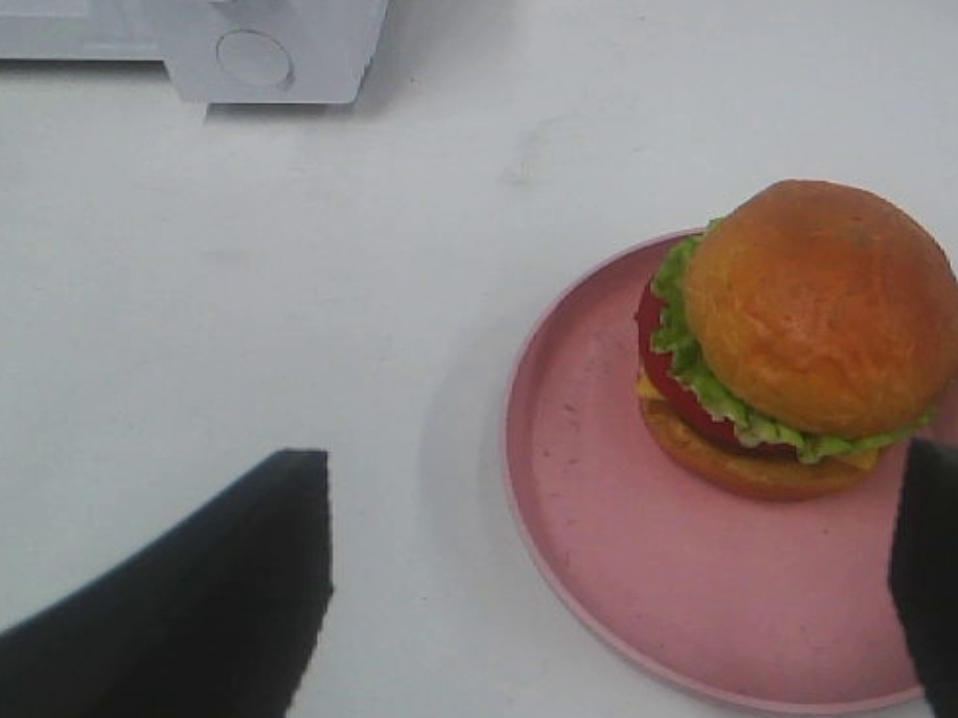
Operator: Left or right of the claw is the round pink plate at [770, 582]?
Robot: Right
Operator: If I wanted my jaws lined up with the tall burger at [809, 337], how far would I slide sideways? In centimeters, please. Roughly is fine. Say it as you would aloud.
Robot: Right by seven centimetres
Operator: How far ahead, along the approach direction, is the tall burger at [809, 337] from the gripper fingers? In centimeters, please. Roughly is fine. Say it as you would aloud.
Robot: Nineteen centimetres
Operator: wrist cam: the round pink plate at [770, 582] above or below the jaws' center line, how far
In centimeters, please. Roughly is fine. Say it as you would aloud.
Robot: Down by seventeen centimetres
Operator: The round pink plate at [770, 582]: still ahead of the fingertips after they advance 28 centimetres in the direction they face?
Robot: Nope
